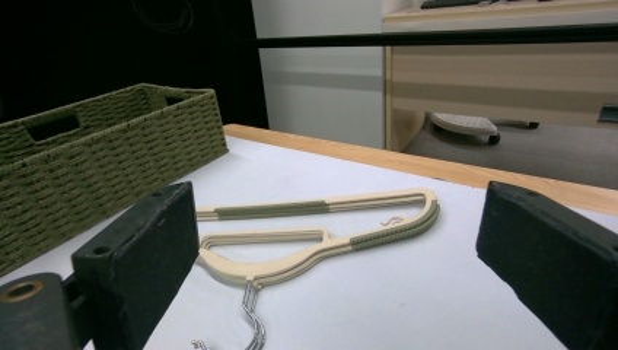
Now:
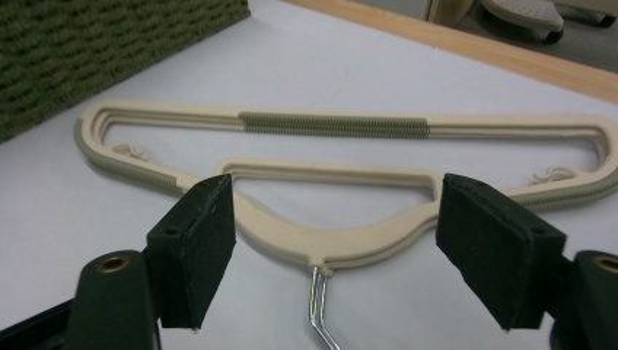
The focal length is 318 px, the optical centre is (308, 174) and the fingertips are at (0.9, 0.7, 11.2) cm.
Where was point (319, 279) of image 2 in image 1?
[251, 288]
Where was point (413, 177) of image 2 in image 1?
[312, 232]
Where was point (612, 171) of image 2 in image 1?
[425, 216]
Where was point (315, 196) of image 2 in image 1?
[255, 248]
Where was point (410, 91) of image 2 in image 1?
[322, 186]
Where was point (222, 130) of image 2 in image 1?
[205, 220]
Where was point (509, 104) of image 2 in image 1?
[382, 187]
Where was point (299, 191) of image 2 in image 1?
[246, 247]
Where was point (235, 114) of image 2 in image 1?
[212, 209]
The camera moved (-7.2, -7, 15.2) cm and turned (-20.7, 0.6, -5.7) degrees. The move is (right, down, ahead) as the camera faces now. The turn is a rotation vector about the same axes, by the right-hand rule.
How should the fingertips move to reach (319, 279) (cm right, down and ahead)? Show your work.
Same point in image 1: (251, 288)
Lens distortion: small
Corrected for the turn = (251, 288) rotated by (20.7, -0.6, 5.7) degrees = (246, 163)
Parallax in y = 163 - 279 = -116 px
Pixels from centre = 163 - 174 = -11 px
Depth = (focal length · move down - pixels from centre · move ahead) / parallax = (318 · (-7) - (-11) · 15.2) / (-116) = (-2226 - (-167.2)) / (-116) = -2058.8 / (-116) = 17.7 cm
Right of the camera = (x - centre x) · depth / focal length = (319 - 308) · 17.7 / 318 = 0.6 cm
Down from the camera = (y - centre y) · depth / focal length = (279 - 174) · 17.7 / 318 = 5.8 cm
Offset = (right, down, depth) - fingertips = (0.6, 5.8, 17.7) - (0.9, 0.7, 11.2) = (-0.3, 5.1, 6.5) cm
Between the fingers? no
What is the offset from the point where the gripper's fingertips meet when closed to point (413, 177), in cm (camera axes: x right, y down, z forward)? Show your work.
Same point in image 1: (312, 232)
Lens distortion: small
Corrected for the turn = (312, 232) rotated by (20.7, -0.6, 5.7) degrees = (309, 116)
Parallax in x = 309 - 413 = -104 px
Pixels from centre = 309 - 308 = 1 px
Depth = (focal length · move right - pixels from centre · move ahead) / parallax = (318 · (-7.2) - 1 · 15.2) / (-104) = (-2289.6 - 15.2) / (-104) = -2304.8 / (-104) = 22.2 cm
Right of the camera = (x - centre x) · depth / focal length = (413 - 308) · 22.2 / 318 = 7.3 cm
Down from the camera = (y - centre y) · depth / focal length = (177 - 174) · 22.2 / 318 = 0.2 cm
Offset = (right, down, depth) - fingertips = (7.3, 0.2, 22.2) - (0.9, 0.7, 11.2) = (6.4, -0.5, 11.0) cm
Between the fingers? no
